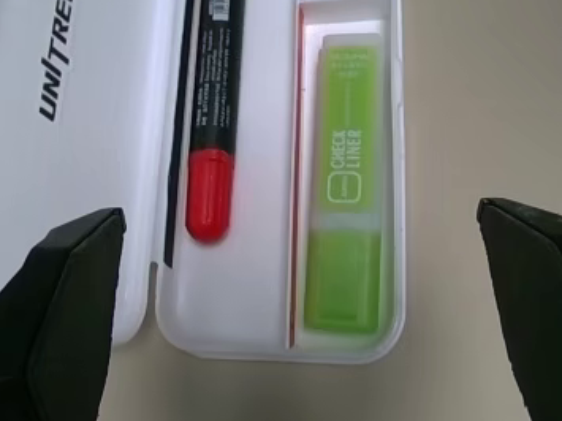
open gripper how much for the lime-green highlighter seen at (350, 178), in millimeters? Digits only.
26
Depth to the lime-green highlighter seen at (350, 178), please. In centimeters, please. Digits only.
22.9
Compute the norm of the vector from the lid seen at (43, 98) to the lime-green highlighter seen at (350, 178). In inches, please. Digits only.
4.4
